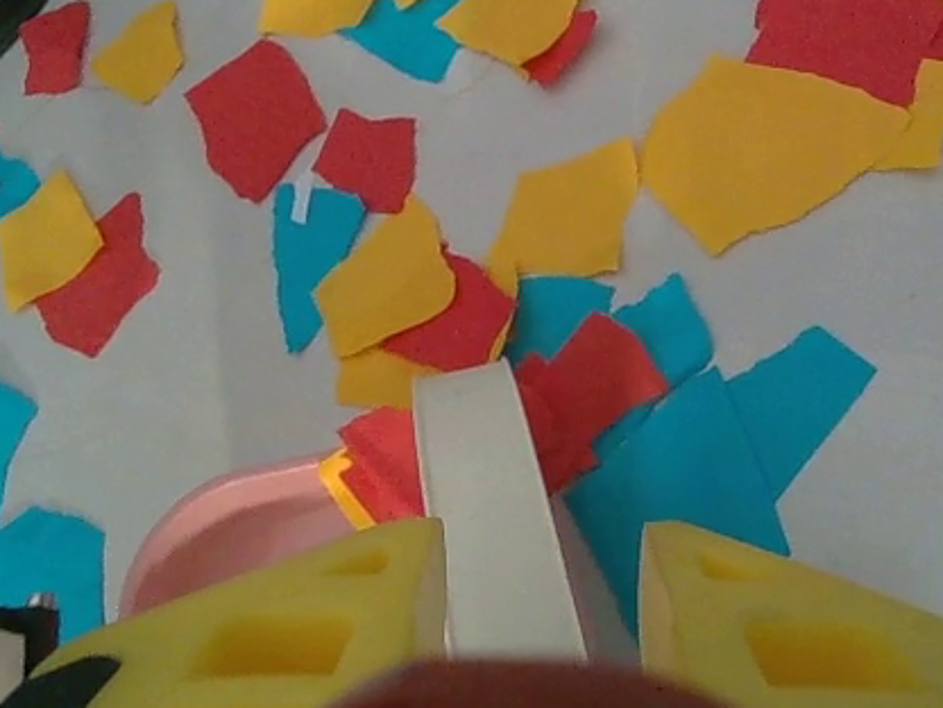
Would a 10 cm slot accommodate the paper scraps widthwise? yes
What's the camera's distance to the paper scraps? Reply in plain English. The camera depth at the paper scraps is 31.5 cm.
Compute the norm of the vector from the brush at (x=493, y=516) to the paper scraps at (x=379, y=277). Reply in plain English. The distance of the brush from the paper scraps is about 16.5 cm.
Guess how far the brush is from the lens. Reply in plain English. The distance between the lens and the brush is 16.1 cm.
